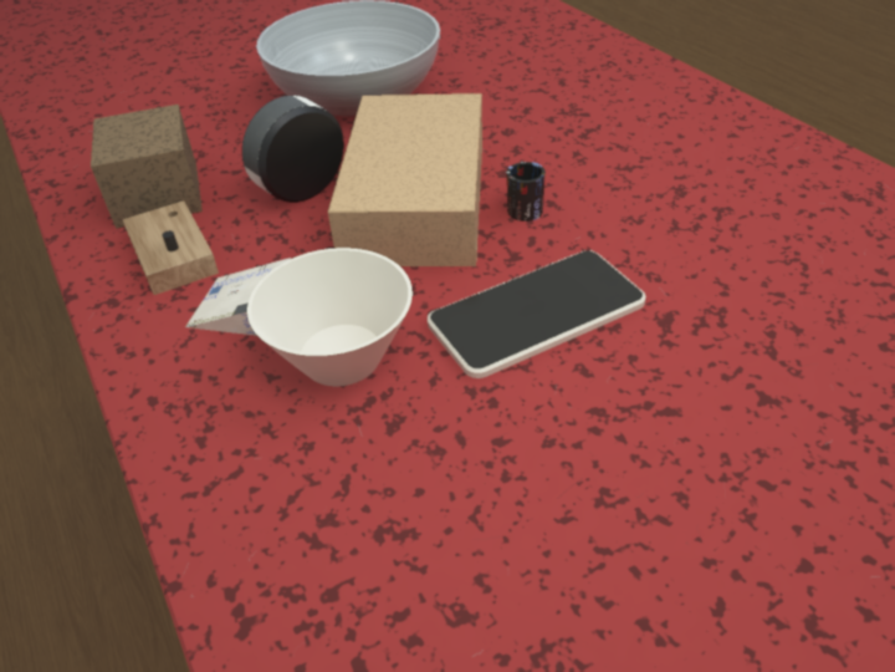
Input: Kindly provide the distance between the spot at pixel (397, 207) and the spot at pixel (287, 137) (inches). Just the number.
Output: 5.0
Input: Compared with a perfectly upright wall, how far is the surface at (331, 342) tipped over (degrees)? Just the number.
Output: 90
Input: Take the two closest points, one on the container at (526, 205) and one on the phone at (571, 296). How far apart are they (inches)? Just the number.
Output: 2.5
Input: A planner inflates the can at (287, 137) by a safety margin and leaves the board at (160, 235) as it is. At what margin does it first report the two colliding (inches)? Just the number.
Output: 2.3
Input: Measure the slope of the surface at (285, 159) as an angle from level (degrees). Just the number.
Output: 90
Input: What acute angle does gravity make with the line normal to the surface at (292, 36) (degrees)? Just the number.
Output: 71
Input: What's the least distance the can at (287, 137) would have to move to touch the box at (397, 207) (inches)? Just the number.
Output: 0.4
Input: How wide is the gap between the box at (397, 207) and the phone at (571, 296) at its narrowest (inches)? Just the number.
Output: 1.4
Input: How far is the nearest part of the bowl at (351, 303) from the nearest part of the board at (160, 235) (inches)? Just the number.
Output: 4.0
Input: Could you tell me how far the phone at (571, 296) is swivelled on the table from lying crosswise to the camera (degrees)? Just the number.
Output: 29
